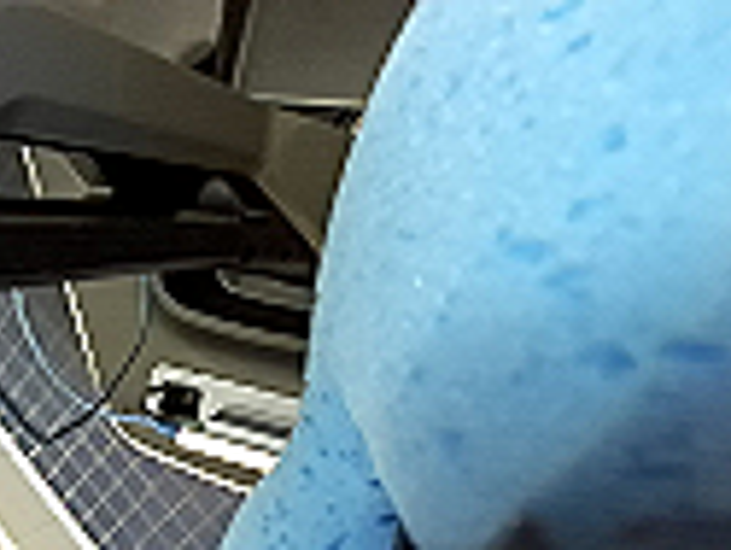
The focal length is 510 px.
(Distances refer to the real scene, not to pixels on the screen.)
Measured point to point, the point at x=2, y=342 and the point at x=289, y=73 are 33 in apart.
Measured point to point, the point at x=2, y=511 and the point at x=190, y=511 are 14 in apart.
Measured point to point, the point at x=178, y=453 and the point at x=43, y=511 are 30 in apart.
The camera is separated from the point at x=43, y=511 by 38 in.
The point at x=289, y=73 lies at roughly 18 in from the camera.
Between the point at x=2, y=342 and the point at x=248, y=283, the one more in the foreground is the point at x=248, y=283.
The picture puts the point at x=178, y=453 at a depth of 18 in.
